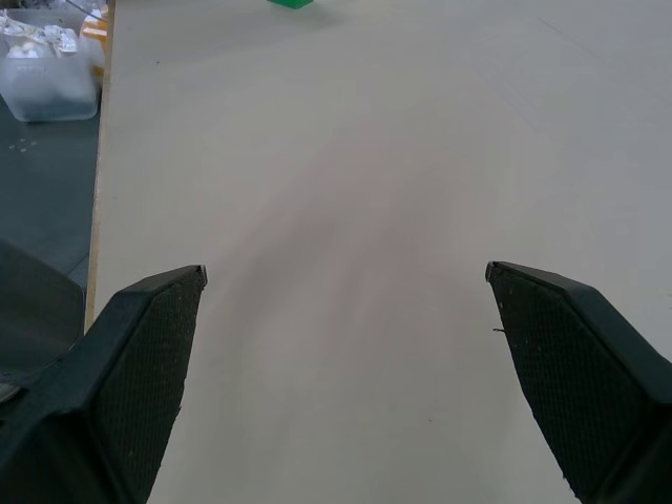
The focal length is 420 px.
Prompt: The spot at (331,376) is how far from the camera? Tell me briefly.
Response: Close to 14.2 cm.

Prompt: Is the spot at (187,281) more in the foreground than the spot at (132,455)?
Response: No.

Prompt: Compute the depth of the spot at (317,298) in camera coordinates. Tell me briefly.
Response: About 16.4 cm from the camera.

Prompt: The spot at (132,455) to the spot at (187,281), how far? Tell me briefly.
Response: About 3.7 cm, straight-line.

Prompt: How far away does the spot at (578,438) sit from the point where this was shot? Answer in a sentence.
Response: The spot at (578,438) sits about 6.9 cm away.

